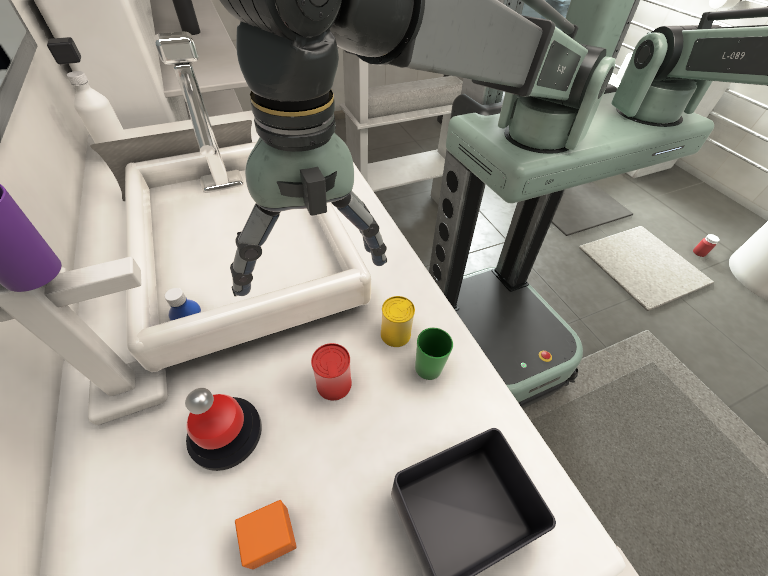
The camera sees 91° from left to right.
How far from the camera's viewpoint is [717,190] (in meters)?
2.62

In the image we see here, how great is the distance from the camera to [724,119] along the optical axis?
2.39 meters

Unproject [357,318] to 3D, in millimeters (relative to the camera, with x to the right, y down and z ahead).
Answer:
(-48, 55, 682)

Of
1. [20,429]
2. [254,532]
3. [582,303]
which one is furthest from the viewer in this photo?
[582,303]

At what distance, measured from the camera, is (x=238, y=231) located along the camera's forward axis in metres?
0.74

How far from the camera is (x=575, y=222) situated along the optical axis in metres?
2.31

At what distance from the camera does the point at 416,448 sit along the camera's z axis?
0.54 m

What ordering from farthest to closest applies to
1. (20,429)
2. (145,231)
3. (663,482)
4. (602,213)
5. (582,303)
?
(602,213)
(582,303)
(663,482)
(145,231)
(20,429)

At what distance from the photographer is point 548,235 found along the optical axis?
7.369 ft

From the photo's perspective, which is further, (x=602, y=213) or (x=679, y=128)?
(x=602, y=213)

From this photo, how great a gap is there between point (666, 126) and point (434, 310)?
725 mm

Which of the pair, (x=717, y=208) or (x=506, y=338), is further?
(x=717, y=208)

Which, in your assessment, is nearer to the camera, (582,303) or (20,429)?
(20,429)

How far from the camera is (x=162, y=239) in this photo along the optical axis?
2.371ft

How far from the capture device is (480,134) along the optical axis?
837 mm

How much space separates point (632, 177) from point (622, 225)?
1.919ft

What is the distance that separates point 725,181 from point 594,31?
2.60 m

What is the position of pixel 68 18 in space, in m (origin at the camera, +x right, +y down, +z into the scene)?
(-0.781, -0.667, 0.932)

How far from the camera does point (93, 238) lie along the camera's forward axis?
2.585 ft

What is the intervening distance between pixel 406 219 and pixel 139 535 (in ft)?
6.61

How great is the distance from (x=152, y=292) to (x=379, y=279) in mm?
393

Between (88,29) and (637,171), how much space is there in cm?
302.0

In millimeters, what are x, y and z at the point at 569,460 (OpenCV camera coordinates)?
(688, 640, 1396)
